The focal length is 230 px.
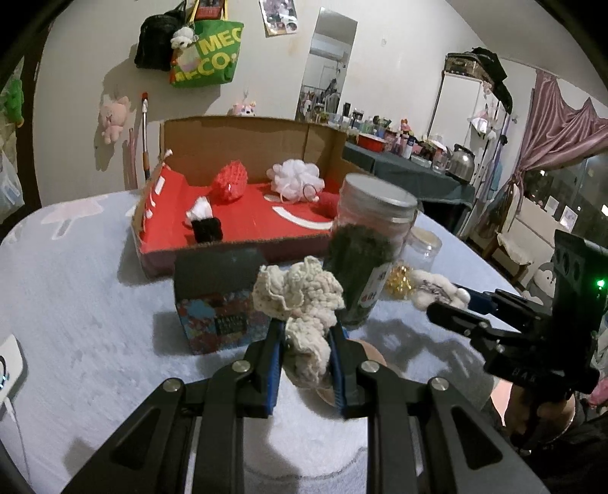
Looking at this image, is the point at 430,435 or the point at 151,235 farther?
the point at 151,235

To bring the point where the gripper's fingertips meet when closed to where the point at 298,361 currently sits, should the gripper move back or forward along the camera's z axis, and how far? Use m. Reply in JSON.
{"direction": "back", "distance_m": 0.039}

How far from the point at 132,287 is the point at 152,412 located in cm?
18.8

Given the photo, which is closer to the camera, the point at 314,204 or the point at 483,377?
the point at 483,377

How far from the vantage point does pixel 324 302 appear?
10.7 centimetres

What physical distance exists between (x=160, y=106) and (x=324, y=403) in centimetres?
142.1

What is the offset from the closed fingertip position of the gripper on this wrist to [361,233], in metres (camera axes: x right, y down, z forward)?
(0.039, -0.056, 0.023)

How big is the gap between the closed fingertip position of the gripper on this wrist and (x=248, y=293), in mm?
40

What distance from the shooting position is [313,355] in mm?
89

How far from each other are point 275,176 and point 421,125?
2.00 meters

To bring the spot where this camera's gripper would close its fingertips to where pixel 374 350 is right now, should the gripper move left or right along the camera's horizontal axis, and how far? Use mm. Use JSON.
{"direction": "right", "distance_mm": 58}

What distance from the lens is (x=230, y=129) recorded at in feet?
1.18

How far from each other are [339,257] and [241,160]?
0.34 metres

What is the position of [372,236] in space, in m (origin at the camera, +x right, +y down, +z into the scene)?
(0.046, -0.018, 0.152)

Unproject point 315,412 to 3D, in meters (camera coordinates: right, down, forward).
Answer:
(0.008, 0.105, 0.140)

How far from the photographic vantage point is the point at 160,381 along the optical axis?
0.13 metres

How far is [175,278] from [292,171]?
0.31 meters

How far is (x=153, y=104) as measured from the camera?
82.8 cm

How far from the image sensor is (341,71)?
112.8 centimetres

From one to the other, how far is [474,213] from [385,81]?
1734 millimetres

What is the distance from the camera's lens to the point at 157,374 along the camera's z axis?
13.4cm

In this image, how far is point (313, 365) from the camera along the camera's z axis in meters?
0.09

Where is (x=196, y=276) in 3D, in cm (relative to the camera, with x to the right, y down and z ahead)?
(-6.9, 0.8, 13.8)

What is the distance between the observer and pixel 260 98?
42.84 inches

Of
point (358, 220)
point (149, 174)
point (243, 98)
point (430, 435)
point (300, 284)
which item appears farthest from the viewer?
point (243, 98)

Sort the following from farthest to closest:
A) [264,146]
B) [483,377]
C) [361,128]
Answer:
1. [361,128]
2. [264,146]
3. [483,377]
